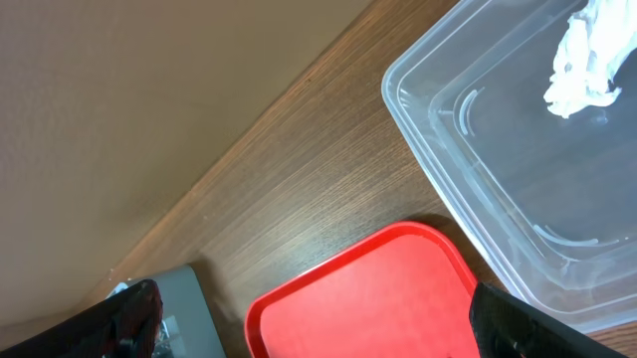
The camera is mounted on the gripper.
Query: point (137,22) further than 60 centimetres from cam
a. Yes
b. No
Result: b. No
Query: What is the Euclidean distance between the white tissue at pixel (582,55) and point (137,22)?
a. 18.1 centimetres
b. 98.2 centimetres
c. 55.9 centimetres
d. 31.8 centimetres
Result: d. 31.8 centimetres
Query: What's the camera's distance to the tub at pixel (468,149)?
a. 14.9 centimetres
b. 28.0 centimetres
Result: b. 28.0 centimetres
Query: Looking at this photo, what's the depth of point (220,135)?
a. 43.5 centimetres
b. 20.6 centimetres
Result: a. 43.5 centimetres
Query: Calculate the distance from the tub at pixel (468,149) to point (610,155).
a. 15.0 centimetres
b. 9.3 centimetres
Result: b. 9.3 centimetres
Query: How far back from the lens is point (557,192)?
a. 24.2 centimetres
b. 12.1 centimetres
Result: a. 24.2 centimetres
